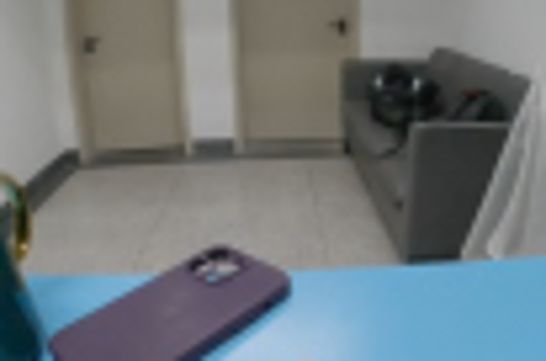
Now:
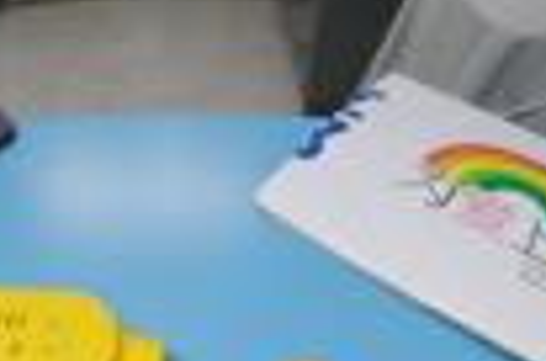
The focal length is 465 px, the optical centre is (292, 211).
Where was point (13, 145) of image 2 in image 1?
[288, 299]
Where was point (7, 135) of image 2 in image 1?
[283, 288]
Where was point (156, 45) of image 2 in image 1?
[241, 208]
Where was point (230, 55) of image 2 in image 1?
[317, 216]
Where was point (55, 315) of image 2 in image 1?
out of view
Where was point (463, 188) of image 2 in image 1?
out of view
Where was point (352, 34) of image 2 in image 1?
[447, 183]
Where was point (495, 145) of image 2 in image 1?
out of view
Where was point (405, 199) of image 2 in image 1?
out of view
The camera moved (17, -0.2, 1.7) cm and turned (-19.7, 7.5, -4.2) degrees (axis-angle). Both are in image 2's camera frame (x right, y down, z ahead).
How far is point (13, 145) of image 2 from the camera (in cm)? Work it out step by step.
Match in image 1: (288, 299)
Lens distortion: too large to triangulate
Depth ≈ 31.0 cm
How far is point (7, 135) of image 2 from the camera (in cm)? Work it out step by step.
Match in image 1: (283, 288)
Lens distortion: too large to triangulate
Depth ≈ 30.5 cm
